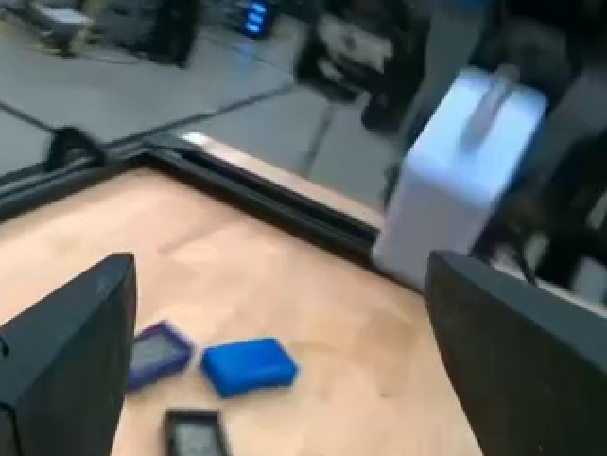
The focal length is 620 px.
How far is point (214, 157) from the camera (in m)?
0.76
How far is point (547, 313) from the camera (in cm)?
7.8
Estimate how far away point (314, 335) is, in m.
0.50
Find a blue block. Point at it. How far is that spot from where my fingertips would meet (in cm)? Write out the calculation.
Where the fingertips would meet: pixel (279, 273), depth ≈ 11.0 cm
Blue block: pixel (244, 366), depth ≈ 41.4 cm
Ahead = object depth - fingertip depth = 41.4 - 11.0 = 30.4 cm
Right of the fingertips ≈ 0.5 cm
Down from the fingertips ≈ 11.6 cm
Straight-line distance = √(ahead² + right² + down²) = √(30.4² + 0.5² + 11.6²) = 32.5 cm
